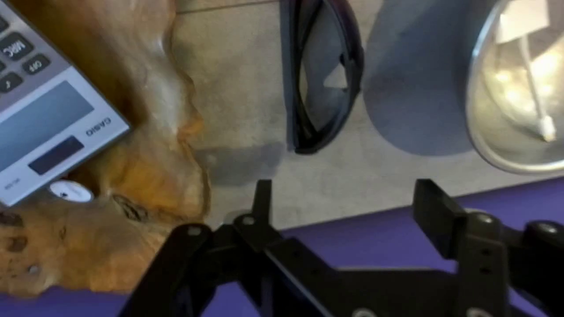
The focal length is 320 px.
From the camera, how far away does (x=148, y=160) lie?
0.234 metres

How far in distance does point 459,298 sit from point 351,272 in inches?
1.16

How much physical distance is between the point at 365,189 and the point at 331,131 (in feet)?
0.317

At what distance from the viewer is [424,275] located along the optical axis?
93 millimetres

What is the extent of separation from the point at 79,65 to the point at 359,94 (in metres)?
0.199

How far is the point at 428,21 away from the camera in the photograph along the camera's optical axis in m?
0.237

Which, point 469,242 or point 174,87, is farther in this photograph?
point 174,87

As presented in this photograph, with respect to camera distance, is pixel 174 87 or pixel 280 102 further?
pixel 280 102

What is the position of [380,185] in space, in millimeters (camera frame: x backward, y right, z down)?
(-331, 98, 26)

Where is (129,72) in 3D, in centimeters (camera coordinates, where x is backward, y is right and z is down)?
(-20.5, -9.8, -5.6)

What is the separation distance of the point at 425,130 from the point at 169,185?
0.749 ft

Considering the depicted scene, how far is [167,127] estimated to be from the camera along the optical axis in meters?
0.210

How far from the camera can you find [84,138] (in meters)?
0.211

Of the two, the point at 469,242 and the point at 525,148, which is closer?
the point at 469,242

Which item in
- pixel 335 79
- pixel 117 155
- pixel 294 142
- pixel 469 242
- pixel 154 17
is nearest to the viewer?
pixel 469 242

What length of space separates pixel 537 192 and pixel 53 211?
0.501m

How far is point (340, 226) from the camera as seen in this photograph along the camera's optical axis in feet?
1.180

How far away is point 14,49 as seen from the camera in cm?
18.0

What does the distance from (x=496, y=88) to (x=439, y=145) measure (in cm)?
7.1

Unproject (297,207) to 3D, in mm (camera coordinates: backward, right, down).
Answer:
(-329, 14, 49)

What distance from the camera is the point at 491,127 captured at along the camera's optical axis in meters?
0.262

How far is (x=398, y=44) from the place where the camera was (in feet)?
0.799

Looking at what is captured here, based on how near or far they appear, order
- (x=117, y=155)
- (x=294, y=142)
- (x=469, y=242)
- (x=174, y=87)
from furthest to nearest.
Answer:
(x=294, y=142), (x=117, y=155), (x=174, y=87), (x=469, y=242)
